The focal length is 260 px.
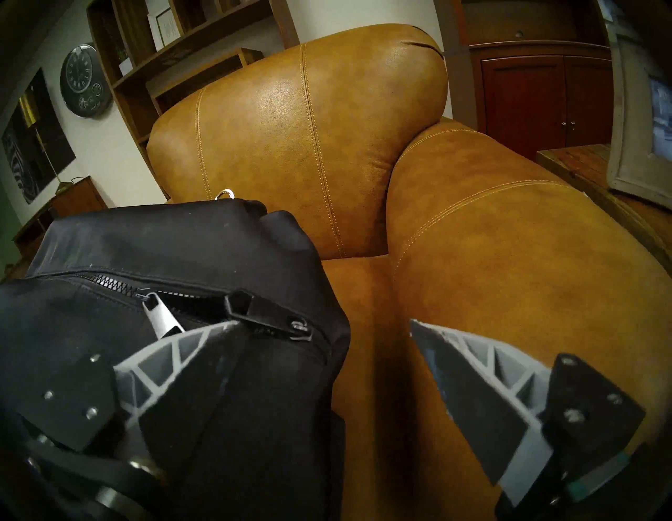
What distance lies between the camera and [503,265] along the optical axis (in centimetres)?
18.3

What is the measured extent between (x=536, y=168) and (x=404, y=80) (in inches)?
13.20

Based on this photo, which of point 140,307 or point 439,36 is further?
point 439,36

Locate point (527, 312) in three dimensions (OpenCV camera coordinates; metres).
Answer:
(0.124, 0.037, 0.147)

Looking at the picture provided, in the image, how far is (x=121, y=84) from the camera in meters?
1.206

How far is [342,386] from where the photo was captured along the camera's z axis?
29.1 cm

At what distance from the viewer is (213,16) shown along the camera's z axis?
119.2 cm

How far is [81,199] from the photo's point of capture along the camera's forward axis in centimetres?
180.5

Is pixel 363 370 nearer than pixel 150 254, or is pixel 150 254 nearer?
pixel 150 254

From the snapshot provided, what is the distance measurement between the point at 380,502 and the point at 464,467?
0.126m

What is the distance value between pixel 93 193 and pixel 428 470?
291.6cm

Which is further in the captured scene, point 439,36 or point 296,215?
point 439,36

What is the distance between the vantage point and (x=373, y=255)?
0.570 meters

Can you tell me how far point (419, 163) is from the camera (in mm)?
425

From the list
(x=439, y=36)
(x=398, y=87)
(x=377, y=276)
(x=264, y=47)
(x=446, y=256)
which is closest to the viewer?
(x=446, y=256)

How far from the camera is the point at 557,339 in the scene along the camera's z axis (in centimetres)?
12.4

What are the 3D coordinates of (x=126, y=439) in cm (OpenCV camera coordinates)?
(-4.8, 4.3, 4.6)

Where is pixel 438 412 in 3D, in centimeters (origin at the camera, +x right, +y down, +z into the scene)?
(7.1, 10.5, 15.8)

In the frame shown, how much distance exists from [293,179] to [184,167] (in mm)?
304

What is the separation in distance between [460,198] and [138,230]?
300 millimetres

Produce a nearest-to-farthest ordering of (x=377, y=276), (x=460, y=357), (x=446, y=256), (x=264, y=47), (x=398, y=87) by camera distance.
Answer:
(x=460, y=357), (x=446, y=256), (x=377, y=276), (x=398, y=87), (x=264, y=47)

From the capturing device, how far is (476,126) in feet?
3.504

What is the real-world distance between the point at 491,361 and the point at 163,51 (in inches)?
69.15
